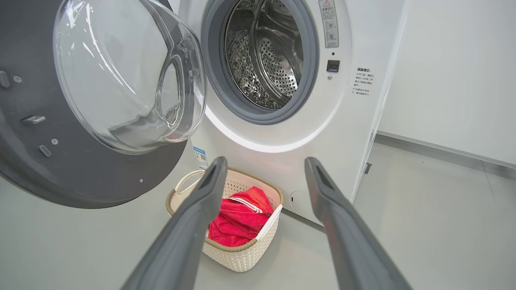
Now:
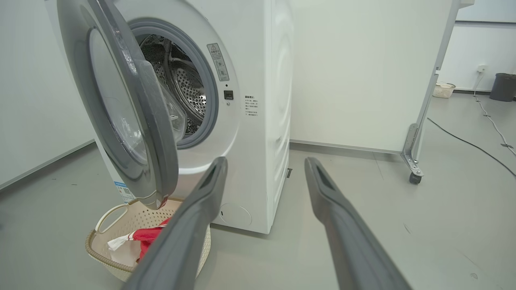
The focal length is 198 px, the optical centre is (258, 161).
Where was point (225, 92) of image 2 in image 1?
[330, 62]
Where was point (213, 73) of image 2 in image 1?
[318, 37]
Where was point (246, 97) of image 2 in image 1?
[358, 70]
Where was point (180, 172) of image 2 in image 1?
[257, 149]
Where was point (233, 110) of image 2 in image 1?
[334, 86]
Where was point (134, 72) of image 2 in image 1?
moved
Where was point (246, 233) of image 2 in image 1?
[312, 225]
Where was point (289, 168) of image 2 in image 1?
[368, 163]
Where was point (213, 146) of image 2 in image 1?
[297, 126]
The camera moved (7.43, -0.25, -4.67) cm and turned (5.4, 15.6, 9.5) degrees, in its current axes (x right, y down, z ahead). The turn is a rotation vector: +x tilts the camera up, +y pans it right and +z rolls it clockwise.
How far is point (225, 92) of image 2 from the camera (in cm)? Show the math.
Same point in image 1: (330, 62)
Lens distortion: small
Corrected for the turn = (330, 62) rotated by (-5.4, -15.6, -9.5) degrees = (258, 83)
Shift in x = 258 - 225 = 33 px
Pixels from centre = 258 - 258 = 0 px
Depth = (focal length * move right - pixels from centre * move ahead) / shift = (198 * 7.43 - 0 * (-4.67)) / 33 = (1471.14 - 0) / 33 = 1471.14 / 33 = 44.6 cm
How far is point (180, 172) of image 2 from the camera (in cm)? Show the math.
Same point in image 1: (257, 149)
Lens distortion: small
Corrected for the turn = (257, 149) rotated by (-5.4, -15.6, -9.5) degrees = (201, 173)
Shift in x = 201 - 180 = 21 px
Pixels from centre = 201 - 258 = -57 px
Depth = (focal length * move right - pixels from centre * move ahead) / shift = (198 * 7.43 - (-57) * (-4.67)) / 21 = (1471.14 - 266.19) / 21 = 1204.95 / 21 = 57.4 cm
